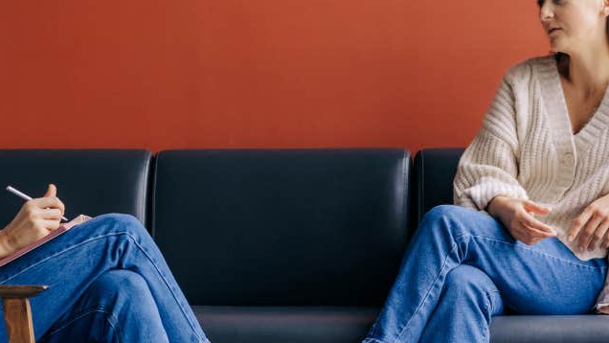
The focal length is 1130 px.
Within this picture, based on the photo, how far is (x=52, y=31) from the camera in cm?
351

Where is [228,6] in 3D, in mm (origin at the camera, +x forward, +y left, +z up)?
(3478, 234, 506)

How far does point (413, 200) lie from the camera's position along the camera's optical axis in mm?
3238

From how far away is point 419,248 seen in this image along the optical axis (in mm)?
2730

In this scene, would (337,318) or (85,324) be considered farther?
(337,318)

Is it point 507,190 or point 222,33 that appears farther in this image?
point 222,33

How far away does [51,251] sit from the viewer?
2214 millimetres

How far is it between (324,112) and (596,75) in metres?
0.81

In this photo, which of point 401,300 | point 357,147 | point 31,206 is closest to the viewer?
point 31,206

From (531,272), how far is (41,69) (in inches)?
65.3

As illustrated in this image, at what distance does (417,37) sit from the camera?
3430 millimetres

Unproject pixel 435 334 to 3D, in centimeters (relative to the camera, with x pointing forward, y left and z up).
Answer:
(262, -30, -38)

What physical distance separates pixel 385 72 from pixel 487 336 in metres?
1.07

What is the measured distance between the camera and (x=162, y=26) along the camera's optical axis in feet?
11.5

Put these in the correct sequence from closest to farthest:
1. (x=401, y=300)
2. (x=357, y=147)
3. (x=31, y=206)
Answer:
1. (x=31, y=206)
2. (x=401, y=300)
3. (x=357, y=147)

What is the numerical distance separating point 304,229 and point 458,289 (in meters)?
0.66

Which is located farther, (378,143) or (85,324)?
(378,143)

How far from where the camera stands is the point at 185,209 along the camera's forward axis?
3219 mm

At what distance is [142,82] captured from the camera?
11.5 ft

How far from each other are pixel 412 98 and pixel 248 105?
1.62 ft

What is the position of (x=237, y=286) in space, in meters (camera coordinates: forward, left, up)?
(3.17, 0.19, -0.32)

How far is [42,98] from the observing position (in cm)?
351

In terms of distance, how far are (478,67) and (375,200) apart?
56 cm
